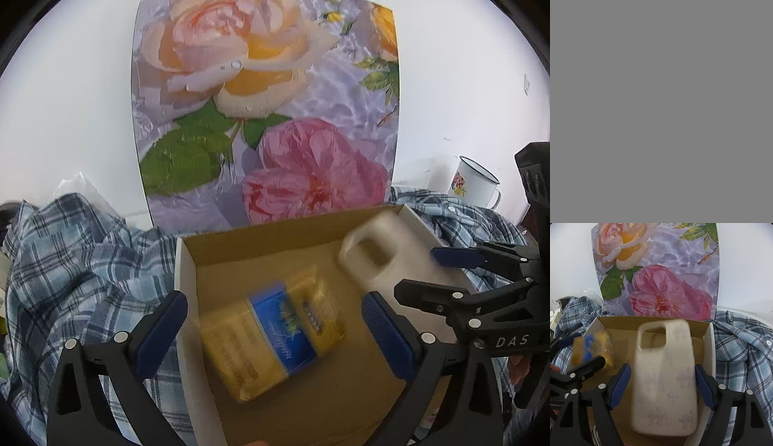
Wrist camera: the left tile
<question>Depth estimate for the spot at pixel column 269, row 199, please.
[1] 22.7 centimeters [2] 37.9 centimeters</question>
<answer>[1] 22.7 centimeters</answer>
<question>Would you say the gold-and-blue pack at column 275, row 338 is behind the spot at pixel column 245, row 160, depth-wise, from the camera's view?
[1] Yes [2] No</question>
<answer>[2] No</answer>
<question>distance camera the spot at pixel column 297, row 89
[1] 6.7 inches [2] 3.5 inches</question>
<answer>[1] 6.7 inches</answer>
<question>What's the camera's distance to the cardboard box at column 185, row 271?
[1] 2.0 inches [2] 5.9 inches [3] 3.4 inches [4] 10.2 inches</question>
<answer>[2] 5.9 inches</answer>
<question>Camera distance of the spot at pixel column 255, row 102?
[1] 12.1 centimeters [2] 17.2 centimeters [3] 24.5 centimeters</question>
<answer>[2] 17.2 centimeters</answer>
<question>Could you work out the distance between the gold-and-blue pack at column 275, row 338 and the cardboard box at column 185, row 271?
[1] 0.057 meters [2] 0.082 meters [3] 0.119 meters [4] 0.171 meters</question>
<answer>[2] 0.082 meters</answer>
